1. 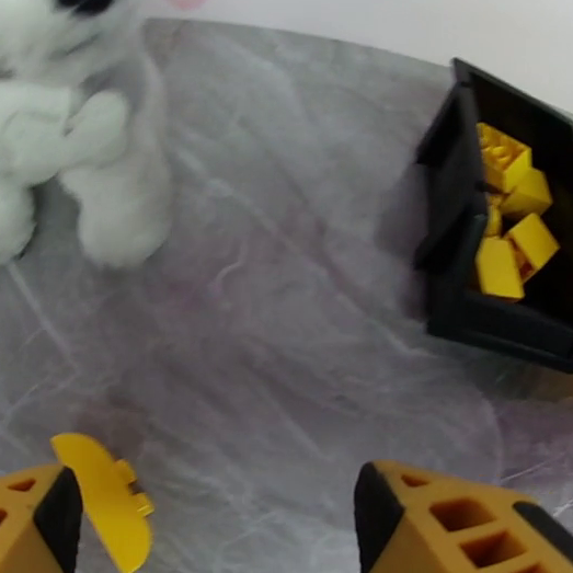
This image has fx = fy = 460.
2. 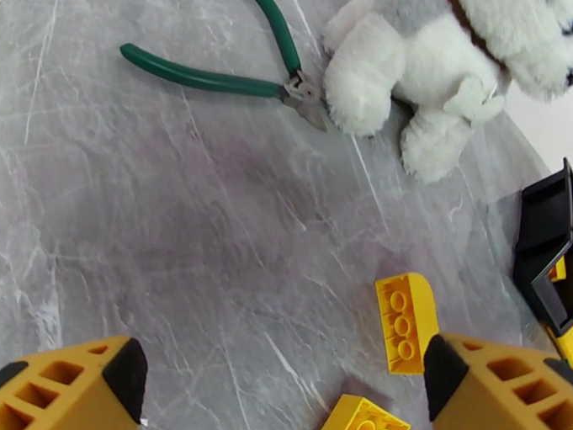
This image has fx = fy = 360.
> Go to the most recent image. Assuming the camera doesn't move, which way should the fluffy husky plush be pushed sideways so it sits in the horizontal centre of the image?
Left
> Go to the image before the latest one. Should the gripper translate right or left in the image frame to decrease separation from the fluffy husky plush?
Left
